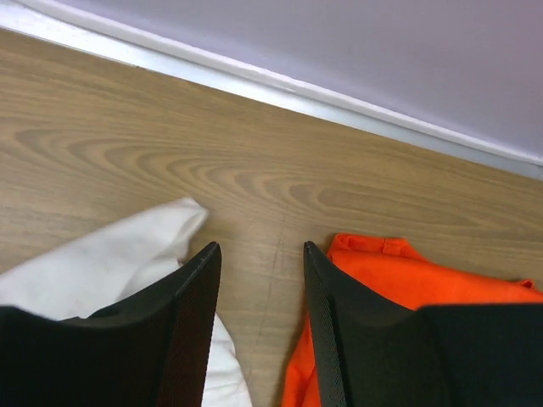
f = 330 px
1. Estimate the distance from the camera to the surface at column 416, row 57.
21.4 centimeters.
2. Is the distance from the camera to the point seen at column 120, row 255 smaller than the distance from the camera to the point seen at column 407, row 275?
Yes.
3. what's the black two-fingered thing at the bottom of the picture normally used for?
it's a gripper, used for grabbing and holding things.
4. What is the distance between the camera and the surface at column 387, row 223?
27.2 centimeters.
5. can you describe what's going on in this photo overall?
a black gripper with two fingers is reaching over a wood-grain surface. there's some white fabric on the left and bright orange fabric on the right. a pale greyish-purple surface with a light-coloured edge runs along the top.
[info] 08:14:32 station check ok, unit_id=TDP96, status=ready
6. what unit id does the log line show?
TDP96
